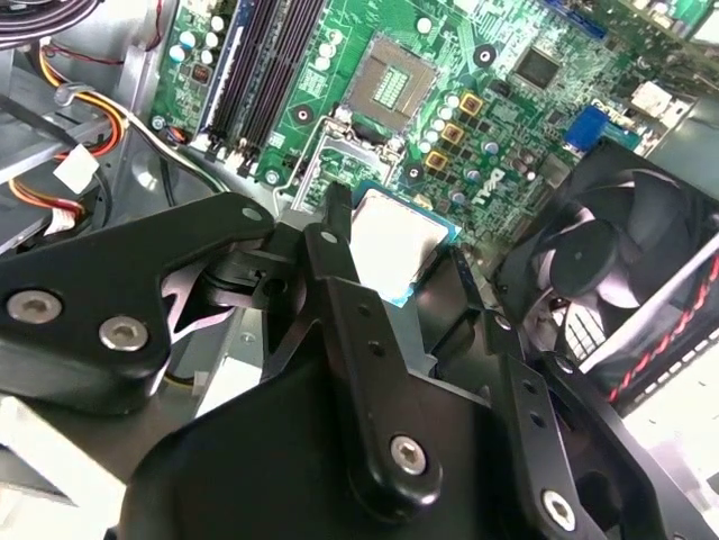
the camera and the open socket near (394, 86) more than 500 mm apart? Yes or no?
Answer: no
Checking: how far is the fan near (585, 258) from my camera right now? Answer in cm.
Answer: 19.0 cm
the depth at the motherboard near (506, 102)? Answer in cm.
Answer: 25.2 cm
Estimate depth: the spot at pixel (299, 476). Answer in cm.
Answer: 6.0 cm
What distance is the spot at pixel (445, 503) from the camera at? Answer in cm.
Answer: 6.6 cm
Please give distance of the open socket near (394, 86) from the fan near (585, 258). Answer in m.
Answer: 0.137 m
